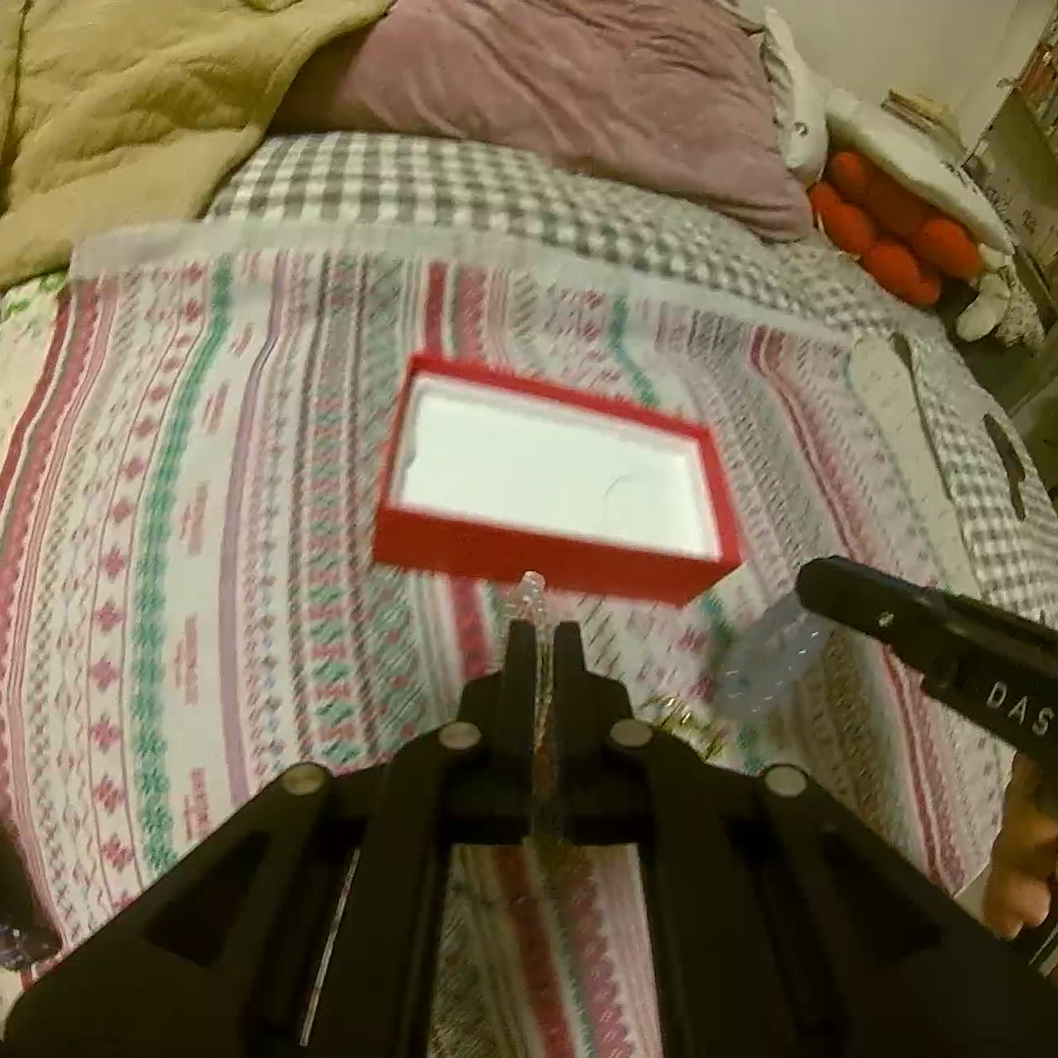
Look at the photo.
**is the red box near (618, 465) down or up from the mauve pillow near (650, 93) in the frame**
Down

**Quick check: is the red box near (618, 465) narrow enough for fingers that open to 2in?**
No

**If a person carried the red box near (618, 465) to the mauve pillow near (650, 93), would they be moving it farther from the camera or closer to the camera?**
Farther

